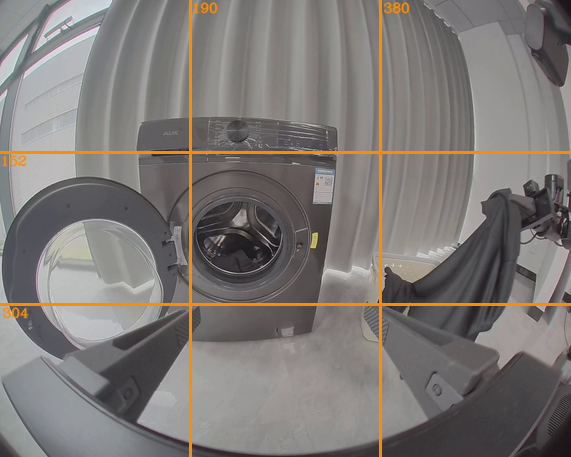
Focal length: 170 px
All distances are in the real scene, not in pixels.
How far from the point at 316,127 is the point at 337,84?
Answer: Somewhere around 63.2 centimeters.
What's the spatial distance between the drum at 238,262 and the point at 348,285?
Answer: Close to 79.9 centimeters.
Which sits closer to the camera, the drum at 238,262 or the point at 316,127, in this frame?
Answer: Looks like the point at 316,127.
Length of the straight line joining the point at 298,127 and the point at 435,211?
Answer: Approximately 165.8 centimeters.
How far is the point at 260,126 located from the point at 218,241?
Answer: My estimate is 54.1 centimeters.
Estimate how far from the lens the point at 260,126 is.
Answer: That's 42.3 centimeters.
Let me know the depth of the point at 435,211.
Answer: Around 135.2 centimeters.
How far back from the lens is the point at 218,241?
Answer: Depth: 77.1 centimeters.
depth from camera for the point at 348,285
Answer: Estimated at 111.8 centimeters.
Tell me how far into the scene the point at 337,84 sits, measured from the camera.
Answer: Looks like 77.5 centimeters.
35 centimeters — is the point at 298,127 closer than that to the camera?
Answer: no
